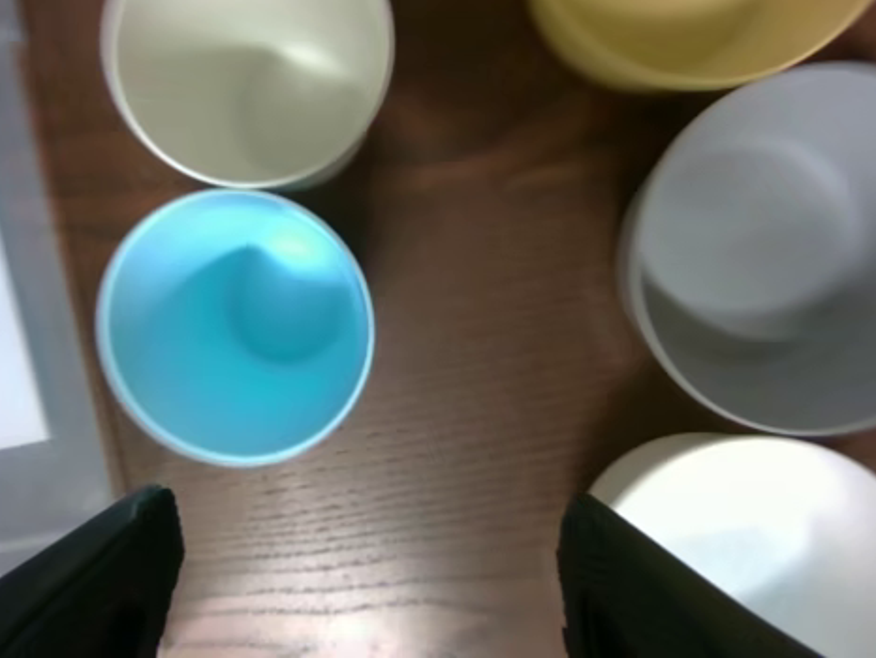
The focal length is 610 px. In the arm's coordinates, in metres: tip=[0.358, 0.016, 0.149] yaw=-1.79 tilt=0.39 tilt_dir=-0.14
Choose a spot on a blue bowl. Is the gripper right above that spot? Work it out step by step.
Blue bowl: pixel (235, 316)
Where the gripper would land: (374, 385)
Gap right in the picture ≈ -0.057 m
Gap up in the picture ≈ 0.028 m
Picture right, in the arm's axes = (cos(yaw), sin(yaw)) = (cos(-1.79), sin(-1.79)) = (-0.217, -0.976)
Picture up, in the arm's axes = (-sin(yaw), cos(yaw)) = (0.976, -0.217)
Move = gap right · picture right + gap up · picture up = -0.057 · (-0.217, -0.976) + 0.028 · (0.976, -0.217) = (0.040, 0.050) m
New position = tip + move = (0.358, 0.016) + (0.040, 0.050) = (0.398, 0.066) m
Length of the move = √(0.040² + 0.050²) = 0.064 m
Lined up (within 0.02 m)? 0.064 ≥ 0.02, so no
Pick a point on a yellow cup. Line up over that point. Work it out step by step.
Yellow cup: pixel (715, 34)
Where the gripper would land: (374, 385)
Gap right in the picture ≈ 0.129 m
Gap up in the picture ≈ 0.137 m
Picture right, in the arm's axes = (cos(yaw), sin(yaw)) = (cos(-1.79), sin(-1.79)) = (-0.217, -0.976)
Picture up, in the arm's axes = (-sin(yaw), cos(yaw)) = (0.976, -0.217)
Move = gap right · picture right + gap up · picture up = 0.129 · (-0.217, -0.976) + 0.137 · (0.976, -0.217) = (0.106, -0.156) m
New position = tip + move = (0.358, 0.016) + (0.106, -0.156) = (0.464, -0.140) m
Length of the move = √(0.106² + (-0.156)²) = 0.189 m
Already lined up (within 0.02 m)? 0.189 ≥ 0.02, so no
